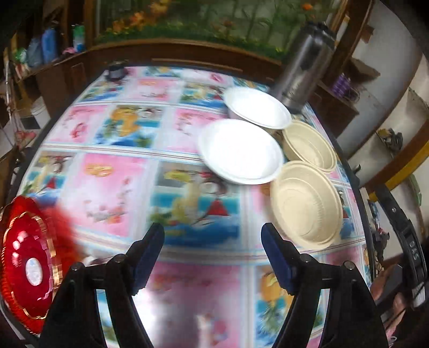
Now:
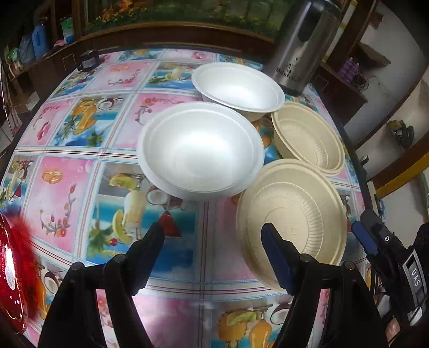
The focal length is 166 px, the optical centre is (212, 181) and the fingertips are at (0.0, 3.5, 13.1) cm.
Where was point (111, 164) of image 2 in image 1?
[164, 162]
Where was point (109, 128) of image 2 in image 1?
[155, 133]
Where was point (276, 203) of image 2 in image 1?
[290, 193]
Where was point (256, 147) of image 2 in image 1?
[277, 152]
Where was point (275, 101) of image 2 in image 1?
[285, 121]
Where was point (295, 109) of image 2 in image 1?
[298, 126]
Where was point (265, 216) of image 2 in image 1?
[284, 202]
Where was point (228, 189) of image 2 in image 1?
[263, 180]
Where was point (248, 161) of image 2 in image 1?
[273, 162]
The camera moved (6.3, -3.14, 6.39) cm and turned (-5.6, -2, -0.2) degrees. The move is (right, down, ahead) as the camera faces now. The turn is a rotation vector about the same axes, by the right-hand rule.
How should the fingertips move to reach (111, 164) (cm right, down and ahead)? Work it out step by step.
Same point in image 1: (164, 162)
Lens distortion: too large to triangulate
Depth: about 18.1 cm
Right of the camera: about -12.9 cm
Down from the camera: about -2.2 cm
From the fingertips = (right, down, depth) - fingertips = (-12.9, -2.2, 18.1) - (0.0, 3.5, 13.1) = (-12.9, -5.7, 5.0) cm
Would the fingertips close on that exact spot? no
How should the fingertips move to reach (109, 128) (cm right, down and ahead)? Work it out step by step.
Same point in image 1: (155, 133)
Lens distortion: too large to triangulate
Depth: about 20.4 cm
Right of the camera: about -15.5 cm
Down from the camera: about -8.0 cm
From the fingertips = (right, down, depth) - fingertips = (-15.5, -8.0, 20.4) - (0.0, 3.5, 13.1) = (-15.5, -11.5, 7.3) cm
Would the fingertips close on that exact spot? no
